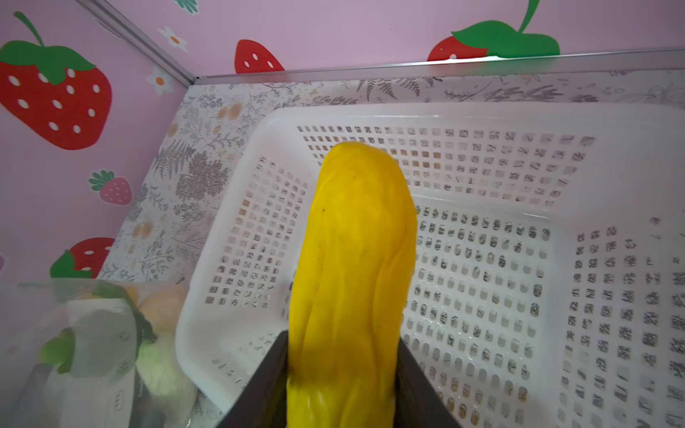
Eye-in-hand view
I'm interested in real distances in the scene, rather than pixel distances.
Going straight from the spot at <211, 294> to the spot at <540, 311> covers 317 mm.
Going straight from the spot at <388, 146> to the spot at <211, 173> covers 385 mm.
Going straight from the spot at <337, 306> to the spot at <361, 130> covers 197 mm.
